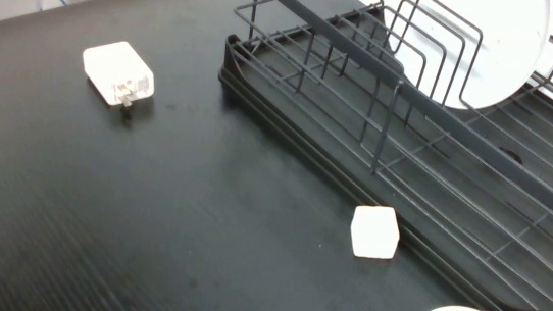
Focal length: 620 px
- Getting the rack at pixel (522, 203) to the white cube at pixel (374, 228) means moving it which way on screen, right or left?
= left
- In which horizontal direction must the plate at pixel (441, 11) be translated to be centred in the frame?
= left
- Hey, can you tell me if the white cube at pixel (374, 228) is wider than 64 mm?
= No
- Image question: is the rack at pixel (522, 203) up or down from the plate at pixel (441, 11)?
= down
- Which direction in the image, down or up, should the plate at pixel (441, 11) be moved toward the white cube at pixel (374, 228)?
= down
